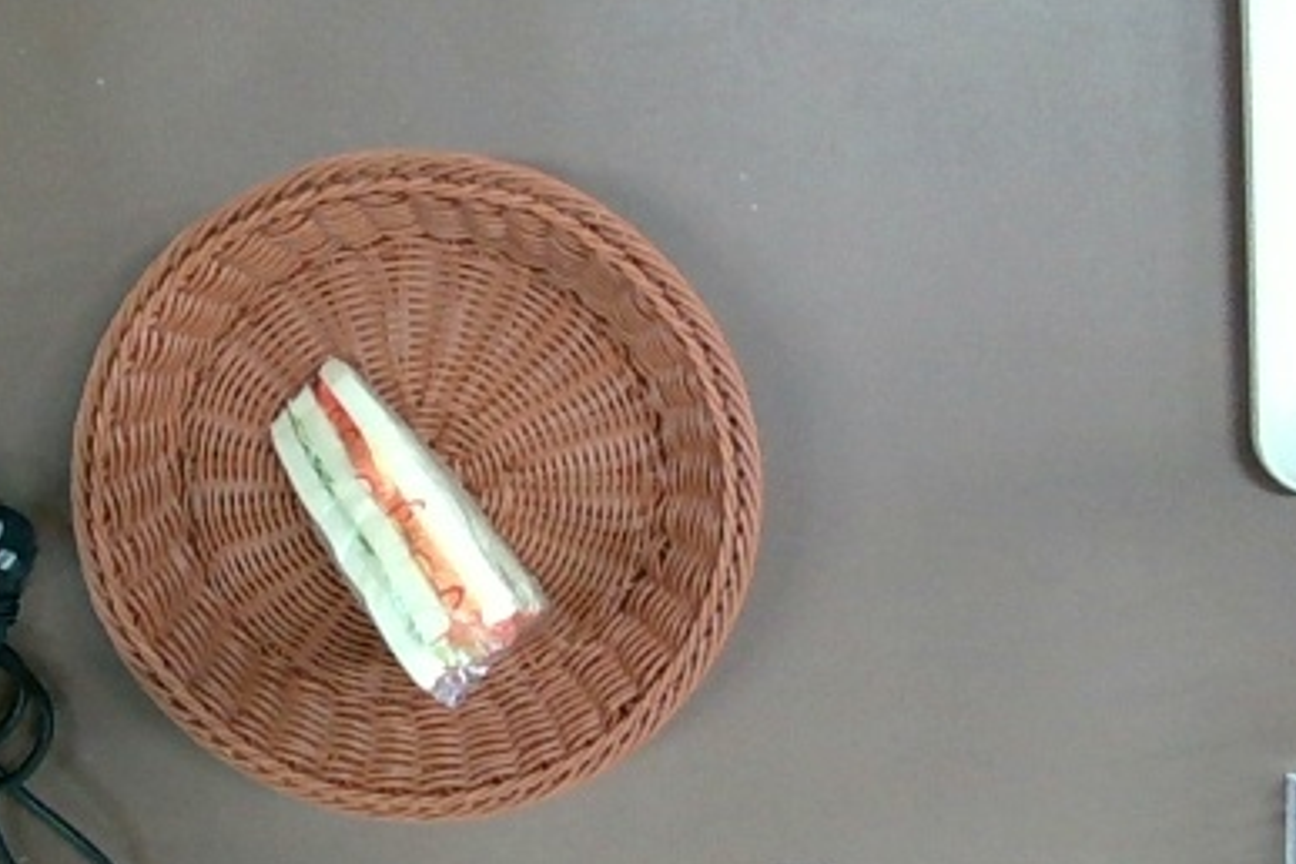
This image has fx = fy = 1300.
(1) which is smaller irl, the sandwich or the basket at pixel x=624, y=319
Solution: the sandwich
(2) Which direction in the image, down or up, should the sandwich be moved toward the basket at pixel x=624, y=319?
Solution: up
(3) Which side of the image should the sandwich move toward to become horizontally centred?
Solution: right
